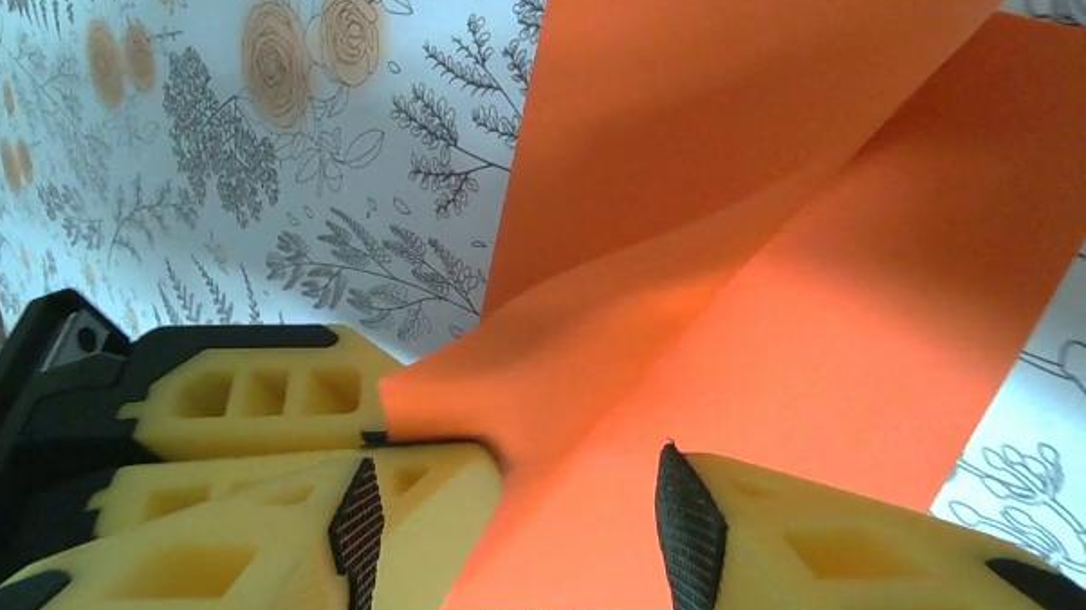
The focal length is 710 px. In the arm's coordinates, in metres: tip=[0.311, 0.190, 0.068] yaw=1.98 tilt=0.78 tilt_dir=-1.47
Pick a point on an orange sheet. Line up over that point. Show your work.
Orange sheet: at (747, 277)
Going straight down, the gripper lands at: (710, 362)
Offset right in the picture ~ 0.005 m
Offset up in the picture ~ 0.017 m
Picture right, in the arm's axes = (cos(yaw), sin(yaw)) = (cos(1.98), sin(1.98)) = (-0.398, 0.917)
Picture up, in the arm's axes = (-sin(yaw), cos(yaw)) = (-0.917, -0.398)
Move = offset right * picture right + offset up * picture up = 0.005 * (-0.398, 0.917) + 0.017 * (-0.917, -0.398) = (-0.018, -0.002) m
Target = tip + move = (0.311, 0.190) + (-0.018, -0.002) = (0.293, 0.188) m
Distance to move = sqrt((-0.018)**2 + (-0.002)**2) = 0.018 m
Lined up already (within 0.02 m)? 0.018 < 0.02, so yes
